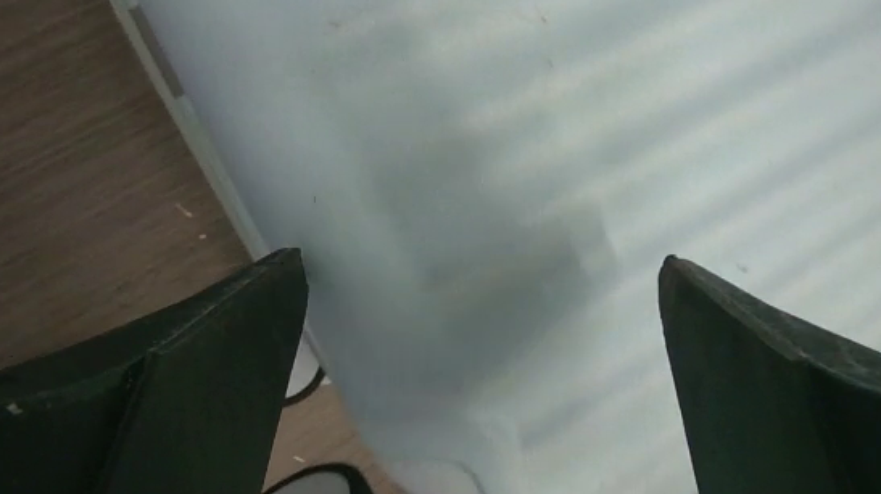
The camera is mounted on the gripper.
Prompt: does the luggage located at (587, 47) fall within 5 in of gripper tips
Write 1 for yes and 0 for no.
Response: 1

